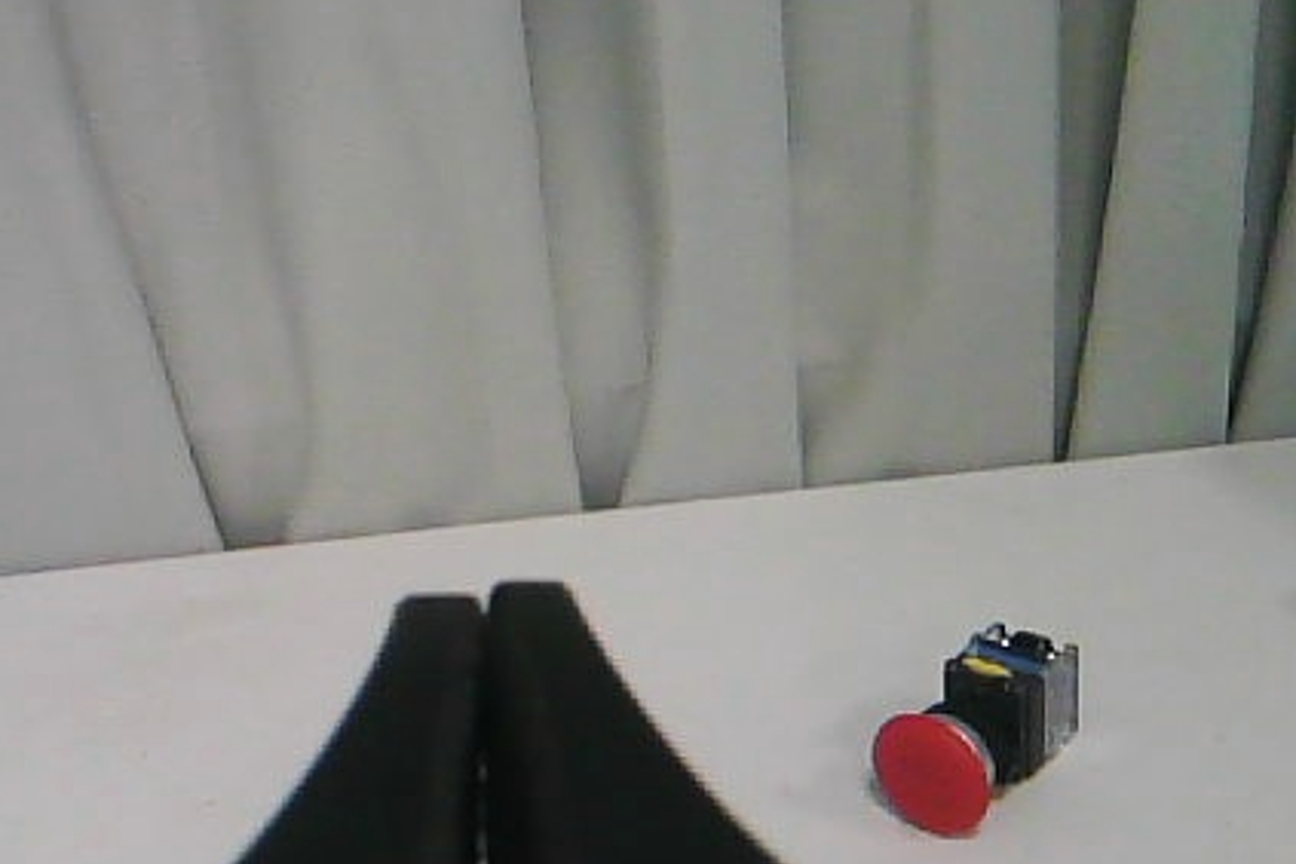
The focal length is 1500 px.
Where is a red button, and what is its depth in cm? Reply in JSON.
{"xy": [932, 764], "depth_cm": 45.9}
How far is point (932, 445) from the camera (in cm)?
69.9
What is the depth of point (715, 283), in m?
0.65
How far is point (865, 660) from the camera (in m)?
0.58
